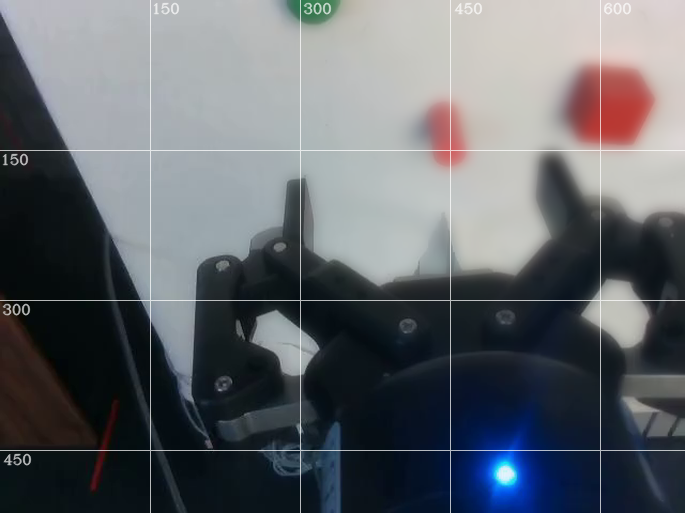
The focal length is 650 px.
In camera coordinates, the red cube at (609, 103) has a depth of 548 mm.
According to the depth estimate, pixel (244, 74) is 592 mm from the camera.
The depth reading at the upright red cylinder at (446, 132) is 571 mm.
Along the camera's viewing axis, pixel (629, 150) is 638 mm out.
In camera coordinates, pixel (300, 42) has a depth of 567 mm.
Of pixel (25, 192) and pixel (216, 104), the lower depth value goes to pixel (216, 104).
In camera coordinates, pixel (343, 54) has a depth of 574 mm.
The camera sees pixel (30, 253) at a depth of 1463 mm.
